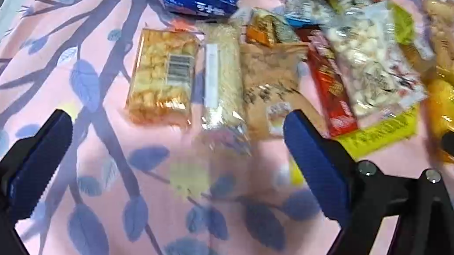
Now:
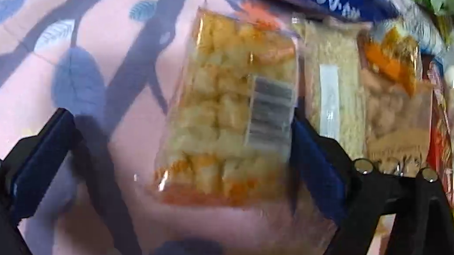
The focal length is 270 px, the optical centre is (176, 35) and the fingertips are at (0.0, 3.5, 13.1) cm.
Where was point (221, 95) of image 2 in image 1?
[154, 65]
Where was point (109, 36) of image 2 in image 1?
[98, 51]
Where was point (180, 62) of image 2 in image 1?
[135, 57]
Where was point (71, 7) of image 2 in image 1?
[74, 40]
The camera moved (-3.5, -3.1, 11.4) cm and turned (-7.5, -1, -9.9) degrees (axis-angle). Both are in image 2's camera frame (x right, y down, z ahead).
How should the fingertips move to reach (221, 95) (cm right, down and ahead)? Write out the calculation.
In image 1: (154, 65)
Lens distortion: small
Corrected for the turn = (154, 65) rotated by (7.5, 1, 9.9) degrees = (157, 26)
Shift in y = 26 − 95 = -69 px
Pixels from centre = 26 − 35 = -9 px
Depth = (focal length × move down − pixels from centre × move ahead) ÷ shift = (270 × (-3.1) − (-9) × 11.4) ÷ (-69) = (-837 − (-102.6)) ÷ (-69) = -734.4 ÷ (-69) = 10.6 cm
Right of the camera = (x − centre x) × depth ÷ focal length = (221 − 176) × 10.6 ÷ 270 = 1.8 cm
Down from the camera = (y − centre y) × depth ÷ focal length = (95 − 35) × 10.6 ÷ 270 = 2.4 cm
Offset = (right, down, depth) − fingertips = (1.8, 2.4, 10.6) − (0.0, 3.5, 13.1) = (1.8, -1.1, -2.5) cm
Between the fingers? maybe
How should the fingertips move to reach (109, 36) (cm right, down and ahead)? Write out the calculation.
In image 1: (98, 51)
Lens distortion: small
Corrected for the turn = (98, 51) rotated by (7.5, 1, 9.9) degrees = (104, 3)
Shift in y = 3 − 36 = -33 px
Pixels from centre = 3 − 35 = -32 px
Depth = (focal length × move down − pixels from centre × move ahead) ÷ shift = (270 × (-3.1) − (-32) × 11.4) ÷ (-33) = (-837 − (-364.8)) ÷ (-33) = -472.2 ÷ (-33) = 14.3 cm
Right of the camera = (x − centre x) × depth ÷ focal length = (109 − 176) × 14.3 ÷ 270 = -3.5 cm
Down from the camera = (y − centre y) × depth ÷ focal length = (36 − 35) × 14.3 ÷ 270 = 0.1 cm
Offset = (right, down, depth) − fingertips = (-3.5, 0.1, 14.3) − (0.0, 3.5, 13.1) = (-3.5, -3.4, 1.2) cm
Between the fingers? no
